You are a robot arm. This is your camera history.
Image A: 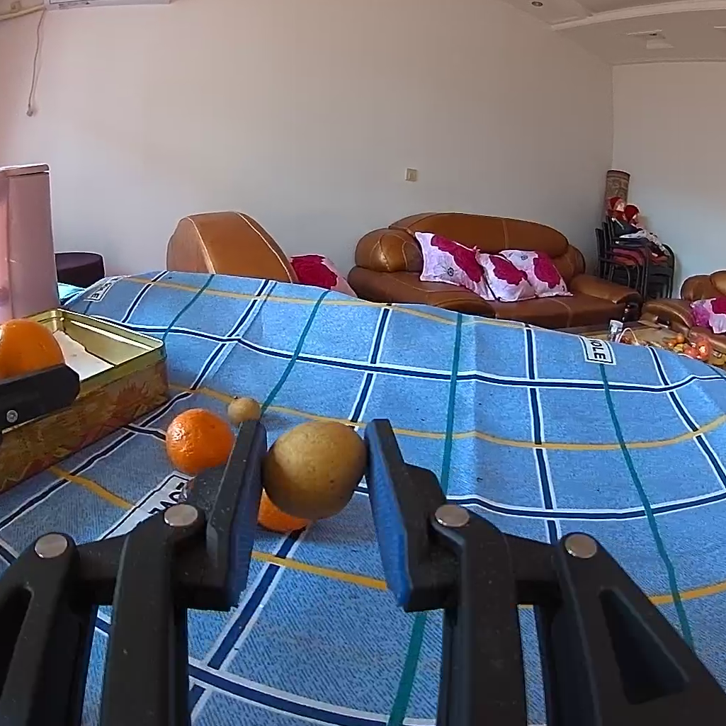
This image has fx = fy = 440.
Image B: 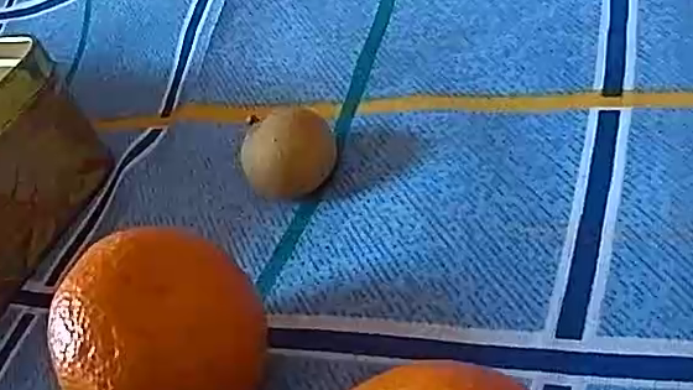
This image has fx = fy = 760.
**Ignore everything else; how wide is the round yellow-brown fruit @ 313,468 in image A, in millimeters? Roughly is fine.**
About 24 millimetres, judging by the image.

